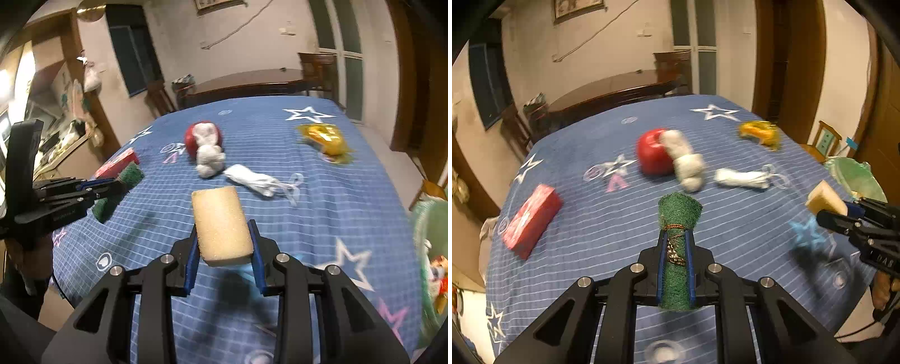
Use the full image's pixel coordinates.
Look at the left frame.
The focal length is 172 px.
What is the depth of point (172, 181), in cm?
31.7
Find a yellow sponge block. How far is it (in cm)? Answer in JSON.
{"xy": [220, 224], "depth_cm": 9.8}
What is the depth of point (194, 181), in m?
0.300
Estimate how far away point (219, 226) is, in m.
0.098
